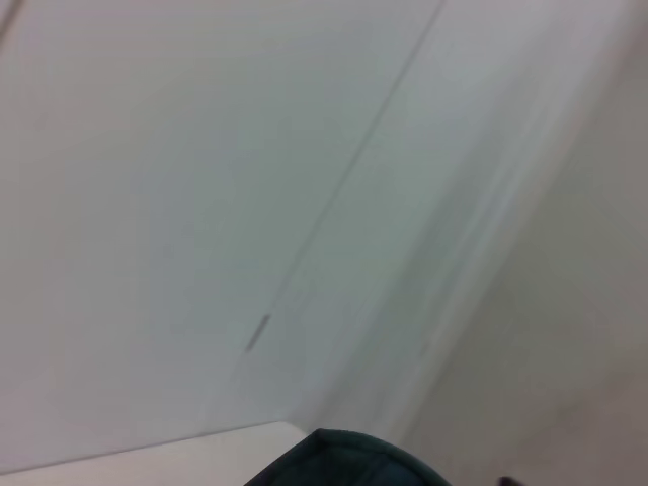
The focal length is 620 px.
[request] the depth at the spot at pixel (342, 404)? [millimeters] A rough figure will do. Say it as you would aloud.
[reply] Nine hundred sixty-one millimetres.
[request] Under 2700 millimetres from the camera, the spot at pixel (569, 281)?
[reply] Yes.
[request] the depth at the spot at pixel (273, 48)? [millimeters] A rough figure will do. Say it as you would aloud.
[reply] Four hundred eight millimetres.
[request] In terms of distance to the camera, which is greater: the spot at pixel (626, 44) or the spot at pixel (123, 396)?
[reply] The spot at pixel (626, 44).
[request] The spot at pixel (15, 388) or the spot at pixel (508, 365), farther from camera?
[reply] The spot at pixel (508, 365).
[request] The spot at pixel (342, 404) from the spot at pixel (626, 44), distance? [millimeters] A rough figure will do. Say it as you would aloud.
[reply] One thousand sixty-four millimetres.
